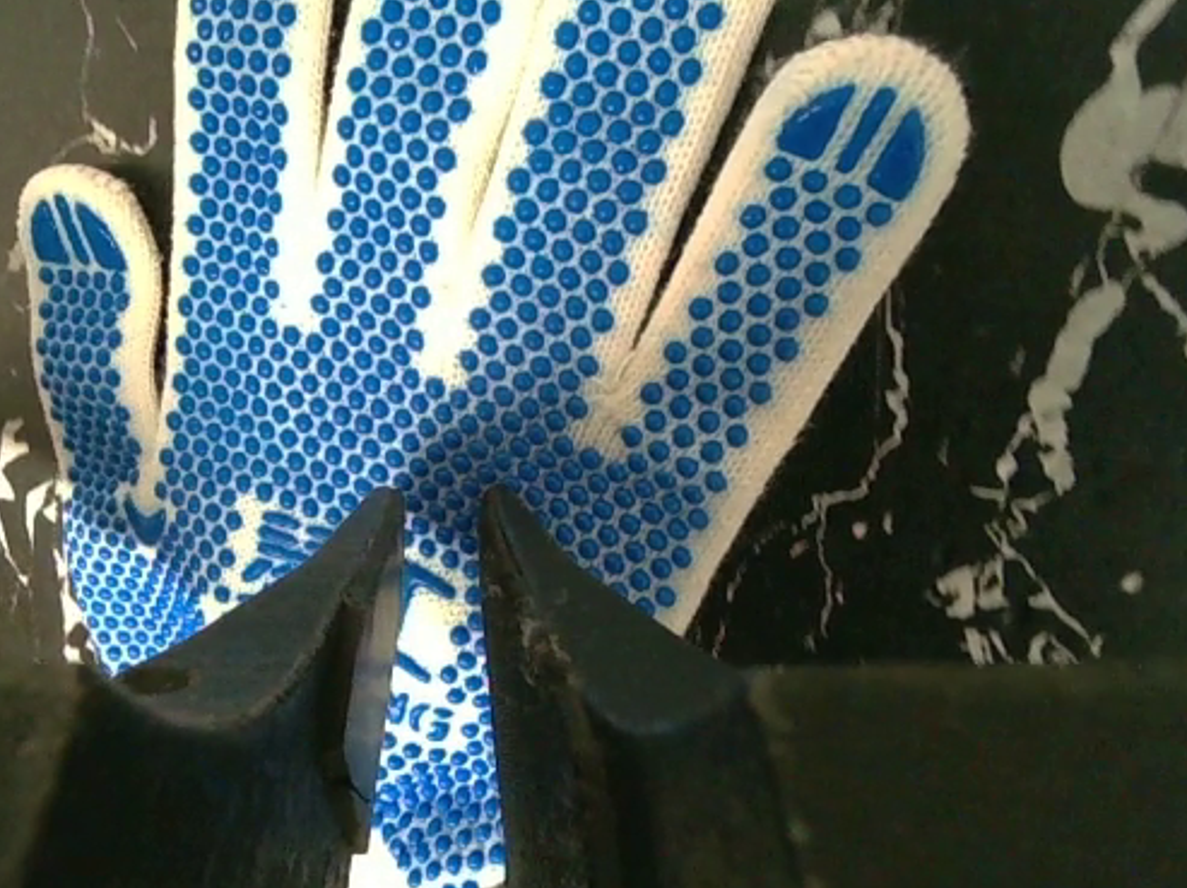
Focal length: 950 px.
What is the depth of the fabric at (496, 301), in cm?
14.9
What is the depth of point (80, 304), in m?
0.17
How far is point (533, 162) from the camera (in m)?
0.13
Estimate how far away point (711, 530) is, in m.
0.13
